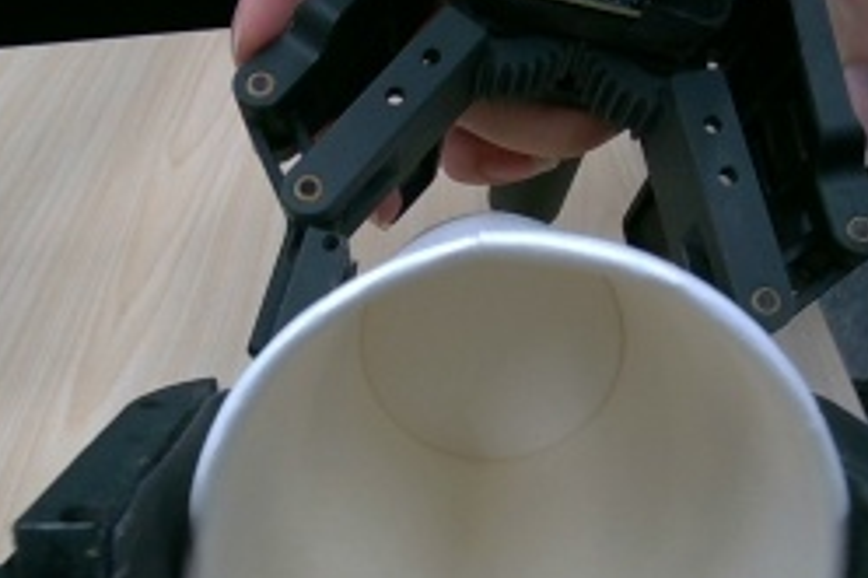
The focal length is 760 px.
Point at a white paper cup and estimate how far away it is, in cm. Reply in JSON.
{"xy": [519, 495], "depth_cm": 12.2}
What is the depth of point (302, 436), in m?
0.095
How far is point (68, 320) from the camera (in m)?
0.289
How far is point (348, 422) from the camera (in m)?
0.116
